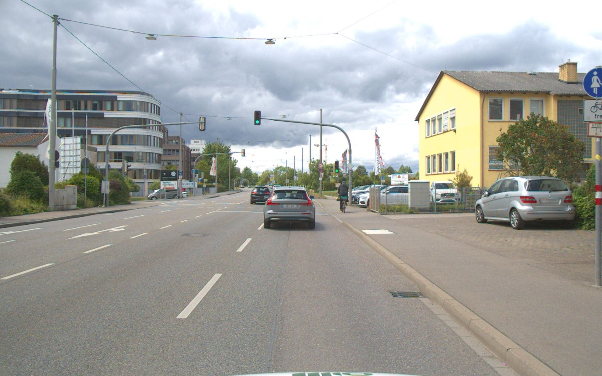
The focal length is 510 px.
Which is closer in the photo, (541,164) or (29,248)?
(29,248)

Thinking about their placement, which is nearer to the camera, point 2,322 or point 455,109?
point 2,322

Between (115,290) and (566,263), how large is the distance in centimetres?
778

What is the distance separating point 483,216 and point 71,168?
3634cm

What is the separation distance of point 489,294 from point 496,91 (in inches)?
1261

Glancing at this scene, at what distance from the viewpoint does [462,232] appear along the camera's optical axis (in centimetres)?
1564

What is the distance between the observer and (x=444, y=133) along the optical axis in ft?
143

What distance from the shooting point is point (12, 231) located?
19.5 m

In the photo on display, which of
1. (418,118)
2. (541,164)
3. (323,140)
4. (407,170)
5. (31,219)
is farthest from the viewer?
(323,140)

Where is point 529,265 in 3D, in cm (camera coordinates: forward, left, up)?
(917, -405, -139)

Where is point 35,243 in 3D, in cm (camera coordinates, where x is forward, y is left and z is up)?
(1404, 749, -155)

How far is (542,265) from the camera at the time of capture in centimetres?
904

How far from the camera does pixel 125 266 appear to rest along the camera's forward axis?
9.77m

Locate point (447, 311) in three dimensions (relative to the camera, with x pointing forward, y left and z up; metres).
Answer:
(6.63, -1.86, -1.58)

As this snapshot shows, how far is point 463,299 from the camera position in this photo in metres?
6.64

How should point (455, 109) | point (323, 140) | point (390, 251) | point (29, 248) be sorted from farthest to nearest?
point (323, 140), point (455, 109), point (29, 248), point (390, 251)

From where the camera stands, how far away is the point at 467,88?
126ft

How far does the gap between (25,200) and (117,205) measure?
37.2 ft

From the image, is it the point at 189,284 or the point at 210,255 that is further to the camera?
the point at 210,255

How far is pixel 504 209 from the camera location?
54.1ft

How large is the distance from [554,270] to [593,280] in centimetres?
96

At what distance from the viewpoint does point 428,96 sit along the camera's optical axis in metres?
46.6

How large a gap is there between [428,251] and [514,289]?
4.14 metres
